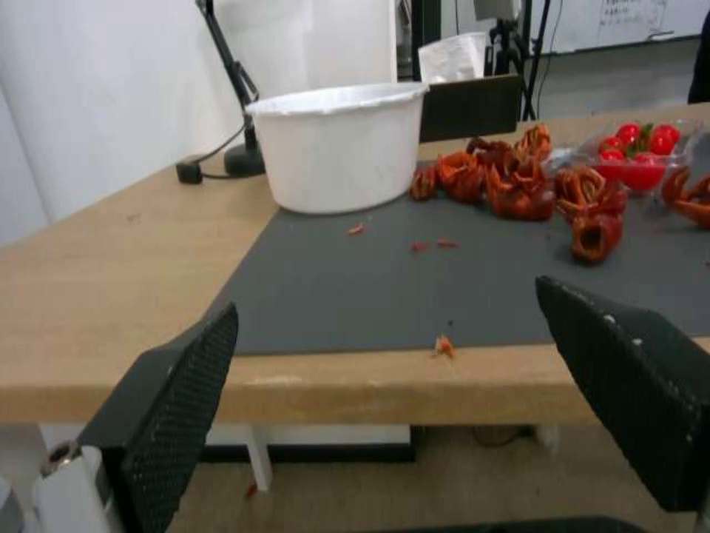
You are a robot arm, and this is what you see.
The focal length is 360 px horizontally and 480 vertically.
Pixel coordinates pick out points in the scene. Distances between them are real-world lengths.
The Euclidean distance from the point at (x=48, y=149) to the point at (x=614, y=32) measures 2712 mm.
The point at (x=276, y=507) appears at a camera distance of 1121 mm.
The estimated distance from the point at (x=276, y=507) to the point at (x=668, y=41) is 2776 mm.
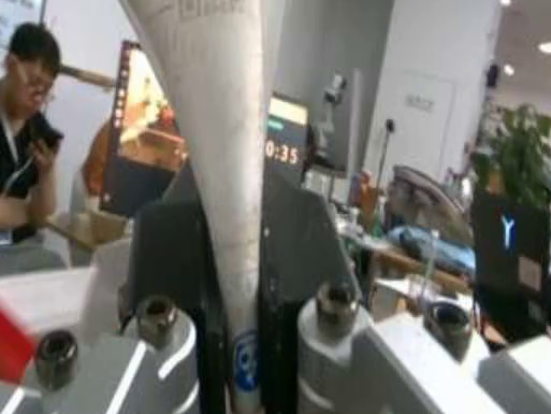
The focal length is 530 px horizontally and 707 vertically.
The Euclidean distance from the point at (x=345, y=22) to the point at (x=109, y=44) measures 3258 mm.
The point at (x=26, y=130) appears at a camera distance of 1735 mm.
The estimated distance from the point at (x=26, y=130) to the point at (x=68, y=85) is 1115 mm.
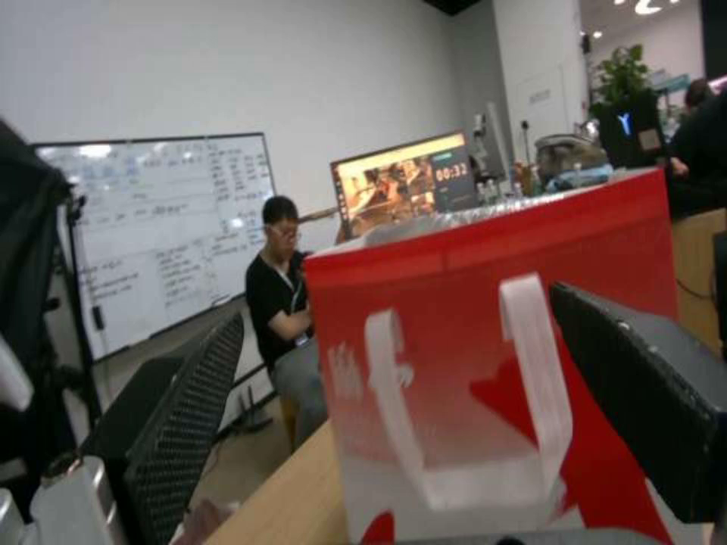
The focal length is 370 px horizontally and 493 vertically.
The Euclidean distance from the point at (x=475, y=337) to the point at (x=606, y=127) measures 1471 mm.
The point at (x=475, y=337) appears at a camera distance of 215 mm.
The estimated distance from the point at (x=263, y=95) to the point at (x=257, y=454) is 1994 mm.
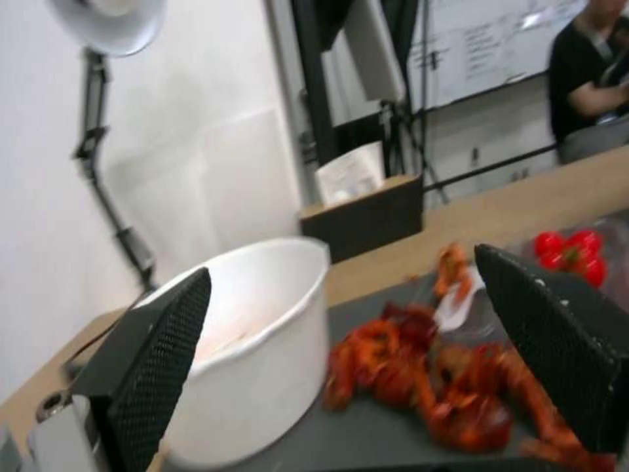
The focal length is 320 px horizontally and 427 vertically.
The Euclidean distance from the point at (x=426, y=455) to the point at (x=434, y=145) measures 2488 mm.
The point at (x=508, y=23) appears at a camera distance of 2136 mm.
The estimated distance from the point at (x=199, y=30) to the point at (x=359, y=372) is 539 mm.
